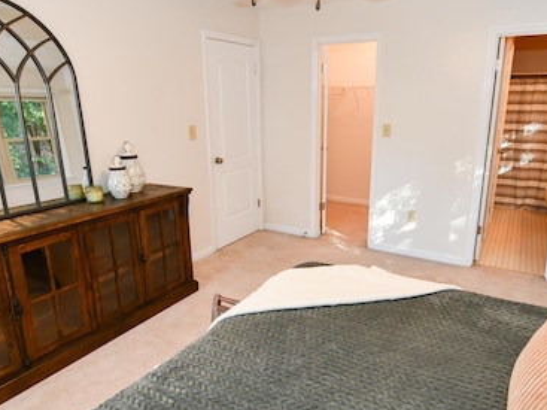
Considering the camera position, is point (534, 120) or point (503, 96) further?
point (534, 120)

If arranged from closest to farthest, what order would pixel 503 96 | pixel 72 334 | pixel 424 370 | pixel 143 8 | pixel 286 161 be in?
pixel 424 370, pixel 72 334, pixel 143 8, pixel 503 96, pixel 286 161

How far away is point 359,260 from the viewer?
3762 millimetres

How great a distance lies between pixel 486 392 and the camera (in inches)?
44.4

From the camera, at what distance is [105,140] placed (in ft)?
9.54

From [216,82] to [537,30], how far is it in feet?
8.87

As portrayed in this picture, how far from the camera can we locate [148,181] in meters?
3.29

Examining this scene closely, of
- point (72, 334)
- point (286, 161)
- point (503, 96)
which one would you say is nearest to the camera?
point (72, 334)

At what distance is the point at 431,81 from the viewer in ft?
11.0

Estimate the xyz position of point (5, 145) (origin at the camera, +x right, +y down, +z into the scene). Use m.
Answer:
(-1.47, -0.33, 2.34)

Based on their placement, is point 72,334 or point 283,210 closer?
point 72,334

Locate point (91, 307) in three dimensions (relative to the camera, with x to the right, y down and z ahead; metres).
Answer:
(-1.07, 0.61, 2.49)

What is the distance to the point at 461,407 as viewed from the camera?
1.09m

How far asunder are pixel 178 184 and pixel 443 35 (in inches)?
102

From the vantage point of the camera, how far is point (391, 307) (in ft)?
5.36

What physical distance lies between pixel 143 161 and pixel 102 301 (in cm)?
115

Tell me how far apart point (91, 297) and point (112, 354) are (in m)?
0.36

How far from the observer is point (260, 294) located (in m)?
1.79

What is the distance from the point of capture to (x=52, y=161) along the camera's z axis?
257 centimetres

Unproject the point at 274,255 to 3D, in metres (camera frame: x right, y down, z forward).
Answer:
(0.04, 0.49, 3.92)

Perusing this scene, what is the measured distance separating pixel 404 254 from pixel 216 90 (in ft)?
7.86

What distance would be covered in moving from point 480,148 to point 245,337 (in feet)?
9.03

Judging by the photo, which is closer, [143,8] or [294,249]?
[143,8]
